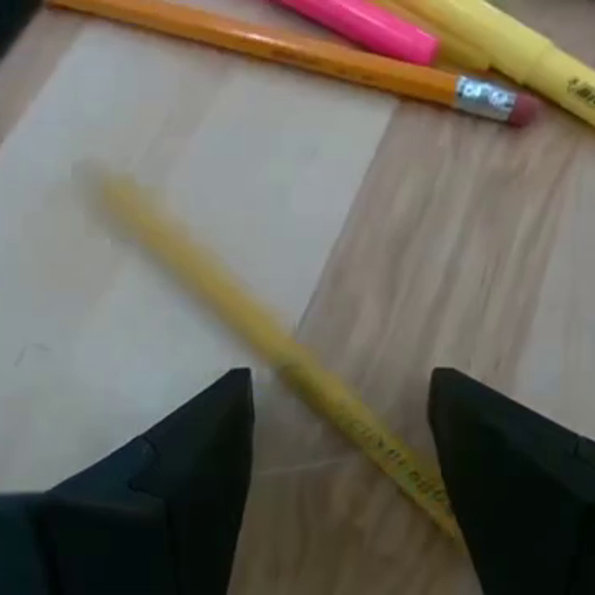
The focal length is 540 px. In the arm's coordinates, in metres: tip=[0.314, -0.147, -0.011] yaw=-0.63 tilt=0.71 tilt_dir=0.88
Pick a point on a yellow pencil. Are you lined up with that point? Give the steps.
Yellow pencil: at (265, 337)
Going straight down, the gripper lands at: (347, 398)
Error right in the picture ≈ -0.017 m
Error up in the picture ≈ 0.013 m
Picture right, in the arm's axes = (cos(yaw), sin(yaw)) = (cos(-0.63), sin(-0.63)) = (0.808, -0.589)
Picture up, in the arm's axes = (-sin(yaw), cos(yaw)) = (0.589, 0.808)
Move = error right × picture right + error up × picture up = -0.017 × (0.808, -0.589) + 0.013 × (0.589, 0.808) = (-0.006, 0.021) m
New position = tip + move = (0.314, -0.147) + (-0.006, 0.021) = (0.308, -0.126) m
Length of the move = √((-0.006)² + 0.021²) = 0.022 m
Lined up (within 0.02 m)? 0.022 ≥ 0.02, so no
